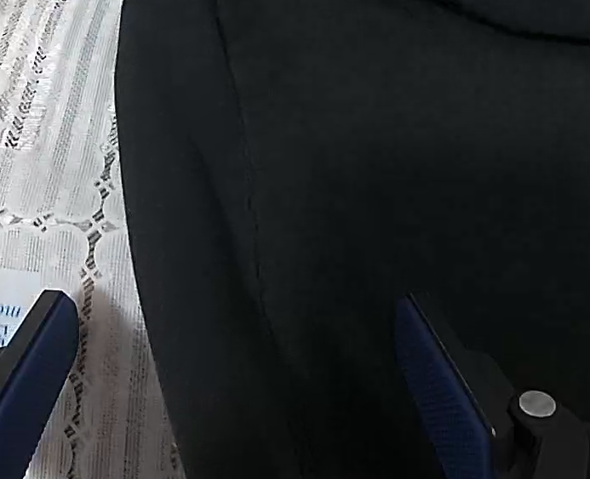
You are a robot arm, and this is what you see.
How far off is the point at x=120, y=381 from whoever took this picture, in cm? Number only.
11.4
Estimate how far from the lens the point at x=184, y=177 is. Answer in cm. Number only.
12.8
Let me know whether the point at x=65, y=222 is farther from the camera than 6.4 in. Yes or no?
no
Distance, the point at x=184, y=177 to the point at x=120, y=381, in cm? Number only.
5.2
